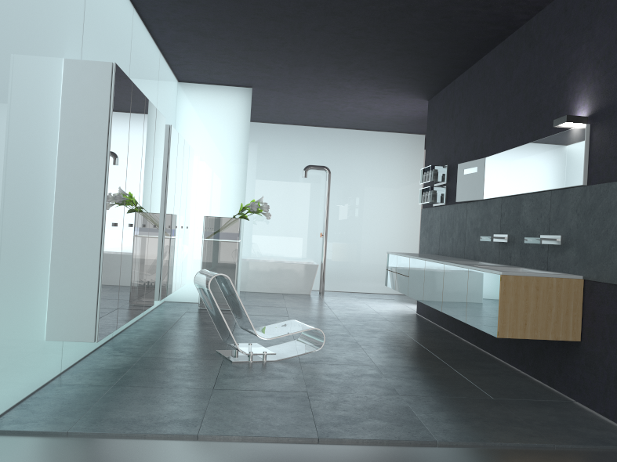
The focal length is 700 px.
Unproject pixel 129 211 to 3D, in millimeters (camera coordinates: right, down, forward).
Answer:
(-1643, -178, 6492)

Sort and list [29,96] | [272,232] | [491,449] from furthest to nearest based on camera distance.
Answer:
[272,232] → [29,96] → [491,449]

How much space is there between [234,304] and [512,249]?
10.1 feet

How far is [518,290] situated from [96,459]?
3.55 m

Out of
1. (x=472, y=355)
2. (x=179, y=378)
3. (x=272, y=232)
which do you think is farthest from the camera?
(x=272, y=232)

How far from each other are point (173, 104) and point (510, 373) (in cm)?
725

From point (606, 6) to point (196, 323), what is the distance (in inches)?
251

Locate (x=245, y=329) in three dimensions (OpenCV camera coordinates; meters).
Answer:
(-0.65, 1.02, 7.26)

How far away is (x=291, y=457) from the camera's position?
4.14 m

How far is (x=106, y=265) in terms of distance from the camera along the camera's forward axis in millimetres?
5676

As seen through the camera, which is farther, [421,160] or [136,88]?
[421,160]

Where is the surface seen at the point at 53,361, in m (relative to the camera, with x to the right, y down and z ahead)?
(-2.07, 1.06, 5.79)

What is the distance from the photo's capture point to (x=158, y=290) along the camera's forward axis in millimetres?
8805

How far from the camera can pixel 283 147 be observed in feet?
52.3

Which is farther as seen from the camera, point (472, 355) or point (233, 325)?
point (233, 325)

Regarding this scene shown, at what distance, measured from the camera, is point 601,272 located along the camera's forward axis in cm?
550

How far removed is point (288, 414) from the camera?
5030 mm

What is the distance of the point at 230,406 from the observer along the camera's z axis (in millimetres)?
5201

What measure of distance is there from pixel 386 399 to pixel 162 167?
4138 mm

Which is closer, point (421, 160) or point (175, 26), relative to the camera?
point (175, 26)

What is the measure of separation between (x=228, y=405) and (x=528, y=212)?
12.4 feet

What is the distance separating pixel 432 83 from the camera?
10848 millimetres

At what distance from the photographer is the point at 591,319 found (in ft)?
18.6
